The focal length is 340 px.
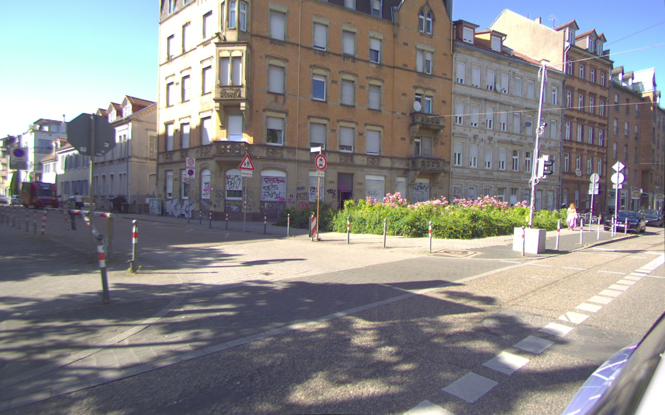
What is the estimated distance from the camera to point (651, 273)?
7.74 meters

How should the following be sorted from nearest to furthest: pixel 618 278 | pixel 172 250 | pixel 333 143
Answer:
pixel 618 278 → pixel 172 250 → pixel 333 143

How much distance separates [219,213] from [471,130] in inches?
880

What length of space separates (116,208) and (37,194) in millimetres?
14827

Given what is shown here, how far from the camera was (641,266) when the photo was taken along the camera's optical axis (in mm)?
8604

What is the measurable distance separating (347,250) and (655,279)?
7067 millimetres

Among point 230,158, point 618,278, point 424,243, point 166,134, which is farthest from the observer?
point 166,134

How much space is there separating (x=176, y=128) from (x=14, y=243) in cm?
1696

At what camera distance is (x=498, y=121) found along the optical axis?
3151cm

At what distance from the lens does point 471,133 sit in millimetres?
30274

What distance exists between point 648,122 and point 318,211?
50.1 m

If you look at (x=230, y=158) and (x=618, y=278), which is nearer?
(x=618, y=278)

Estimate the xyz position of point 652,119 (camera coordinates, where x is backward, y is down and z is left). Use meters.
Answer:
(-43.84, -10.27, -41.36)

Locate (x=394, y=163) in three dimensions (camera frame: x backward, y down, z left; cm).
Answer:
(-2682, -304, -517)

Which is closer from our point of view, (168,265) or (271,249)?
(168,265)

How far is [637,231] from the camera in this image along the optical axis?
2236 centimetres

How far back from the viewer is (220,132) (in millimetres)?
22491

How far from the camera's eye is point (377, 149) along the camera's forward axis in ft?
87.0

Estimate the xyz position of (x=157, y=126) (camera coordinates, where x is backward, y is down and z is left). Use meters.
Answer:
(-27.86, -6.02, 13.79)

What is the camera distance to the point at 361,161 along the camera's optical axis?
25714 mm

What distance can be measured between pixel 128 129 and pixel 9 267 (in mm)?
27938

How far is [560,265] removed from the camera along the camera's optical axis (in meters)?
8.58

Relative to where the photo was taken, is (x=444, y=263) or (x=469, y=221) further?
(x=469, y=221)
